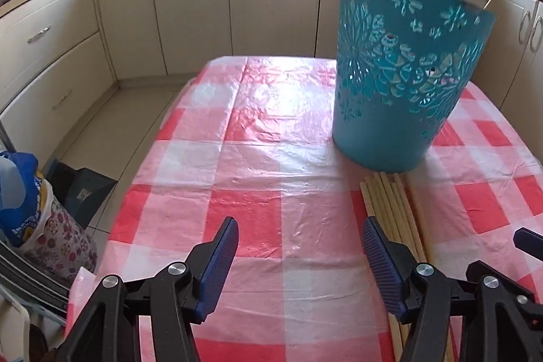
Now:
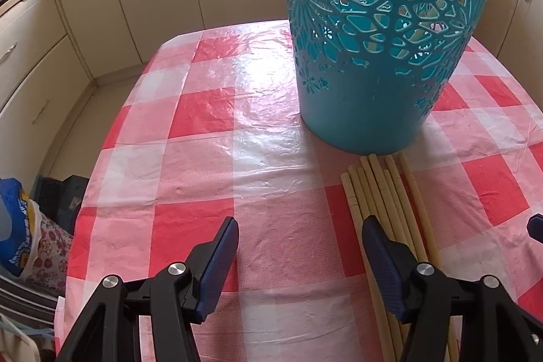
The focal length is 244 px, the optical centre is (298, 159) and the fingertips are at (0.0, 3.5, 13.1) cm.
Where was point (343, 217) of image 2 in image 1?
[361, 213]
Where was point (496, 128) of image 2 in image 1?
[485, 162]
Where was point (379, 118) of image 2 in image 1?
[394, 143]
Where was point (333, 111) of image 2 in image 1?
[361, 135]
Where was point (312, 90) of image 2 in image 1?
[349, 118]
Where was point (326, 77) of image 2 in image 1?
[361, 109]
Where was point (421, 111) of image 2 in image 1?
[425, 140]
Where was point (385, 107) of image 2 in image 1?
[400, 134]
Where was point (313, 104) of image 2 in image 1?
[345, 129]
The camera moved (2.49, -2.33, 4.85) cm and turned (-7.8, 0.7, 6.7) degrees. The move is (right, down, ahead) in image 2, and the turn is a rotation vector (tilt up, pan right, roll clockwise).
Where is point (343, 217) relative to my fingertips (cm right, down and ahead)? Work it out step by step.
Same point in image 1: (361, 213)
Lens distortion: small
Corrected for the turn = (361, 213) rotated by (7.8, -0.7, -6.7) degrees = (361, 172)
Disparity in y = 172 − 217 = -45 px
Pixels from centre = 172 − 159 = 13 px
Depth = (focal length × move down − pixels from centre × move ahead) / disparity = (244 × (-2.33) − 13 × 4.85) / (-45) = (-568.52 − 63.05) / (-45) = -631.57 / (-45) = 14.0 cm
Right of the camera ≈ 2.7 cm
Down from the camera ≈ 3.5 cm
From the fingertips = (right, down, depth) − fingertips = (2.7, 3.5, 14.0) − (0.0, 3.5, 13.1) = (2.7, 0.0, 0.9) cm
Would closing now pinch that exact spot? maybe
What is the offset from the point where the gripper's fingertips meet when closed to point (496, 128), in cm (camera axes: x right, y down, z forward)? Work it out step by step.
Same point in image 1: (485, 162)
Lens distortion: too large to triangulate
Depth ≈ 17.9 cm
Right of the camera ≈ 19.4 cm
Down from the camera ≈ -3.1 cm
From the fingertips = (right, down, depth) − fingertips = (19.4, -3.1, 17.9) − (0.0, 3.5, 13.1) = (19.4, -6.6, 4.8) cm
Would closing now pinch that exact spot? no
